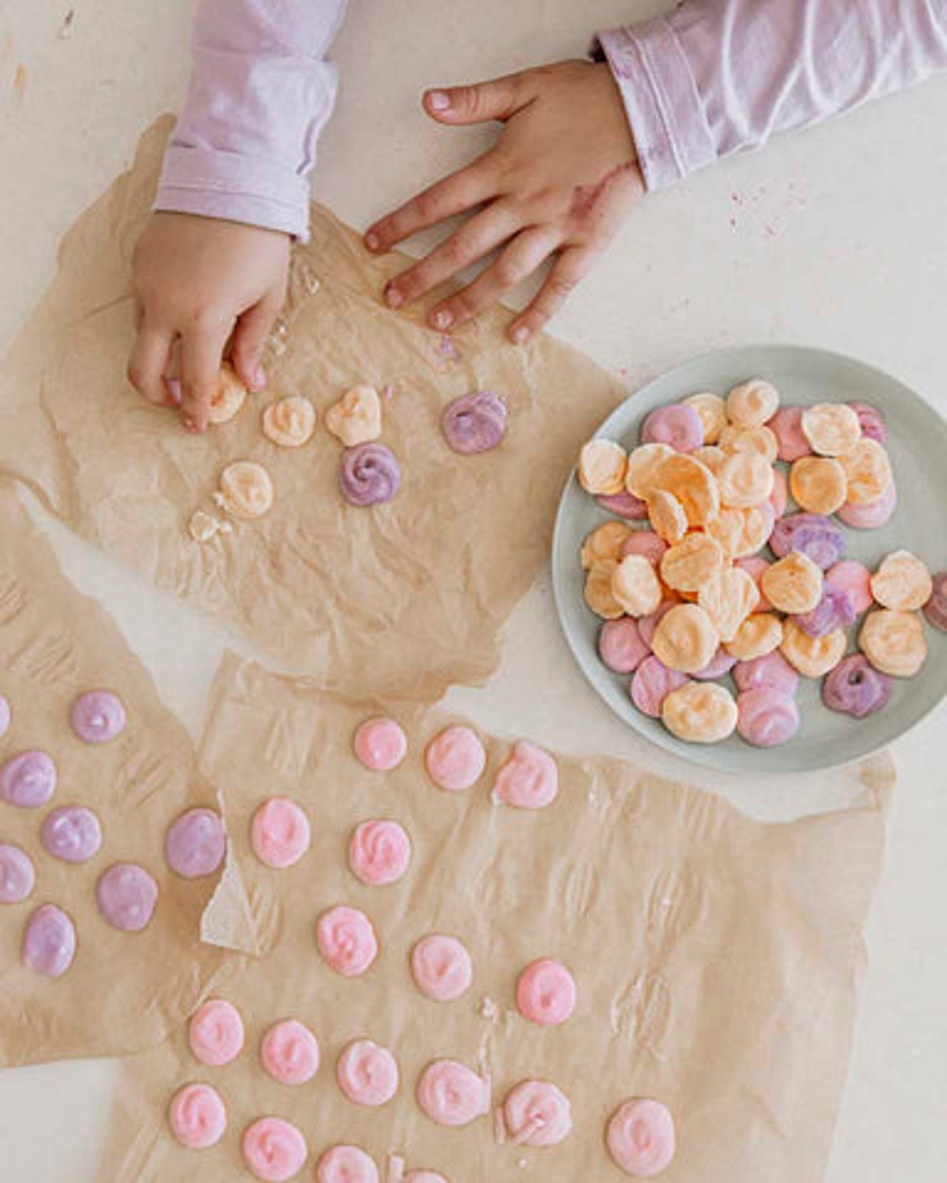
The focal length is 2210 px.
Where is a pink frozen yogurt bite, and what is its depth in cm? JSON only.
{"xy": [215, 1033], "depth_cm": 98.4}
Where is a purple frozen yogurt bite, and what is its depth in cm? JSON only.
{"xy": [196, 844], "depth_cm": 98.8}
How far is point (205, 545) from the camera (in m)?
1.006
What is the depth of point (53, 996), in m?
0.991
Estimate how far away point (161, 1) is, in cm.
102.9
